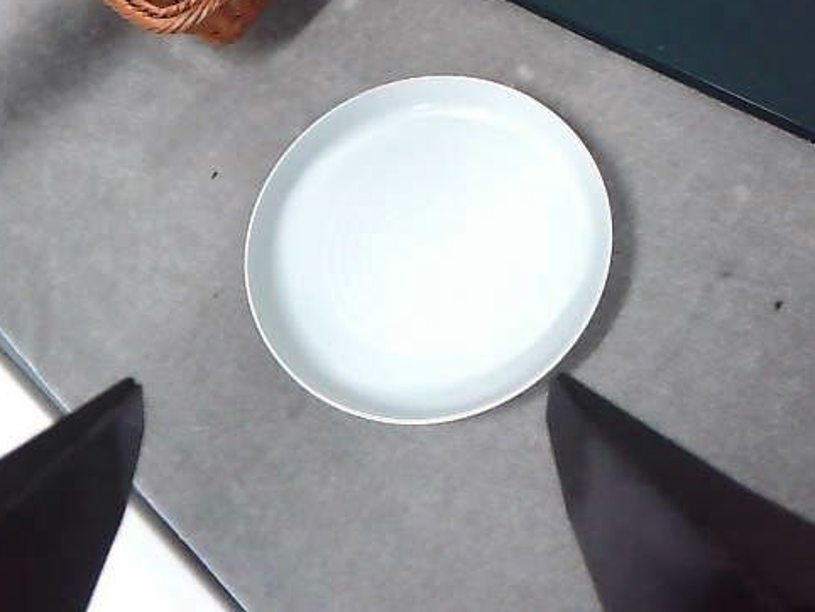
In camera coordinates, the white plate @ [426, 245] has a depth of 0.391 metres.
To line the gripper up with the white plate, it needs to move 0.042 metres to the right.
